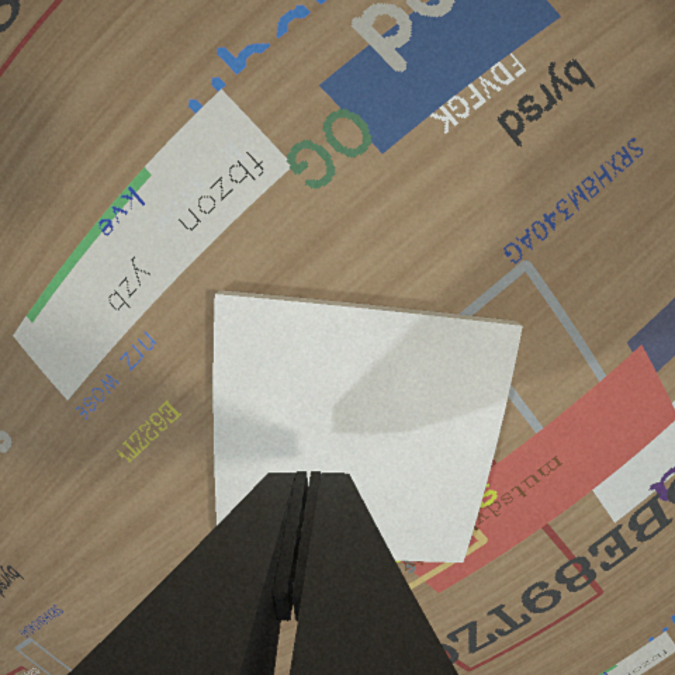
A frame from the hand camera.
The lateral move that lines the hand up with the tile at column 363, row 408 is 1.2 centimetres right.
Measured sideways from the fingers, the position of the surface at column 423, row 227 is 2.5 centimetres right.
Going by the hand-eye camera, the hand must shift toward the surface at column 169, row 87 up.
